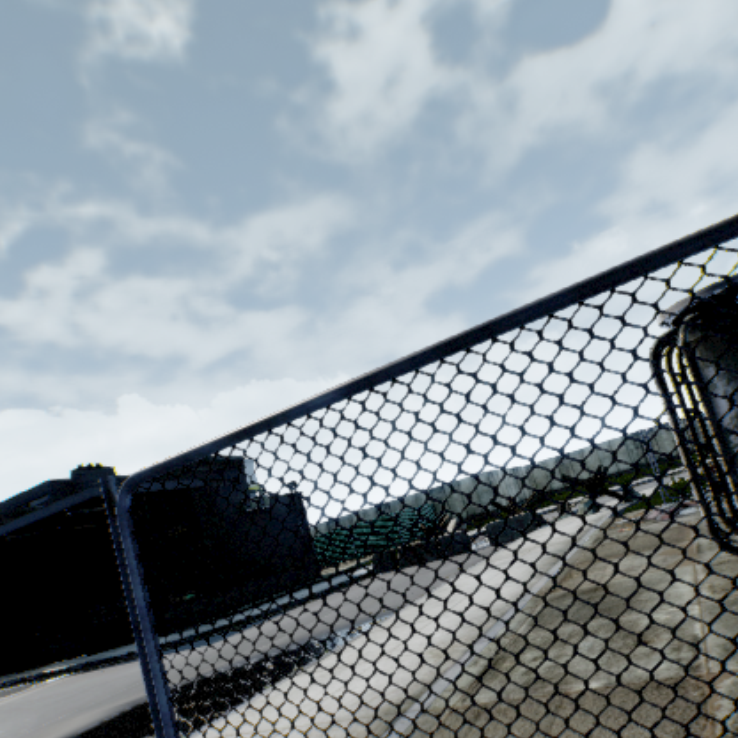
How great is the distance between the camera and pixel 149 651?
2711 millimetres

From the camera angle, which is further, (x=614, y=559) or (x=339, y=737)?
(x=614, y=559)

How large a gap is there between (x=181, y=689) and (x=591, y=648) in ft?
26.7

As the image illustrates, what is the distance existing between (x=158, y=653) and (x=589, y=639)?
4044mm

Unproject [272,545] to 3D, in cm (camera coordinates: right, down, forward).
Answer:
(-487, 932, 2877)

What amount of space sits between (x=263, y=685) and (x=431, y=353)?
7.91m

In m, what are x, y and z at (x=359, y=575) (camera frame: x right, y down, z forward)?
(-0.33, 8.61, 22.38)

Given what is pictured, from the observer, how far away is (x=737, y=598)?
484cm

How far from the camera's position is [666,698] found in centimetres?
327

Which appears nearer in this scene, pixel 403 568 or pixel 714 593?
pixel 714 593

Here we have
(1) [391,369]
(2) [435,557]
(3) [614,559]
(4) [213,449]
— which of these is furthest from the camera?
(2) [435,557]

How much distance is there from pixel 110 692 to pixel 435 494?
31.9m

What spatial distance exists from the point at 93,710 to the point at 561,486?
45.0m

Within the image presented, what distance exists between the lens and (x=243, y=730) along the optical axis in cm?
542

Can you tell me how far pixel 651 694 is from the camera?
11.1ft

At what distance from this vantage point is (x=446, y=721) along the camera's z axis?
4.03 meters

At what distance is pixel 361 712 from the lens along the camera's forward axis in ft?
15.9

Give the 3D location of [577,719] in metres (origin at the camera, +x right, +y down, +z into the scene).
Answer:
(1.38, 2.33, 3.36)

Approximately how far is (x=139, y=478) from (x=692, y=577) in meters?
6.22

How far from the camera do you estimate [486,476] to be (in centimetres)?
4006

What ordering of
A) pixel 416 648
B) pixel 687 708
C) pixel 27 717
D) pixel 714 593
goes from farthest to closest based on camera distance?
pixel 27 717, pixel 416 648, pixel 714 593, pixel 687 708

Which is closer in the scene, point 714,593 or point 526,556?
point 714,593

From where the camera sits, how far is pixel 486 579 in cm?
1082
